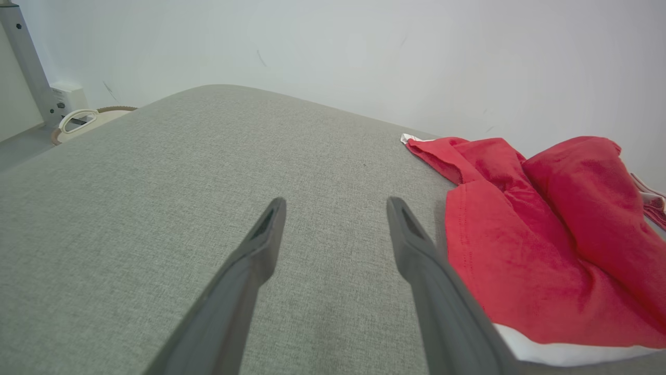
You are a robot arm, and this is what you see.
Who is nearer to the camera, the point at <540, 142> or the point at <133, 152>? The point at <133, 152>
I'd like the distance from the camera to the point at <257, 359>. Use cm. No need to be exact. Approximately 13 cm
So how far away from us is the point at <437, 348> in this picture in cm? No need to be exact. Approximately 6 cm
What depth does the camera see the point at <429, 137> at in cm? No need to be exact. Approximately 39 cm
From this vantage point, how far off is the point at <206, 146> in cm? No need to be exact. Approximately 26 cm
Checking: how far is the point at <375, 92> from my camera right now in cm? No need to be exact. Approximately 57 cm
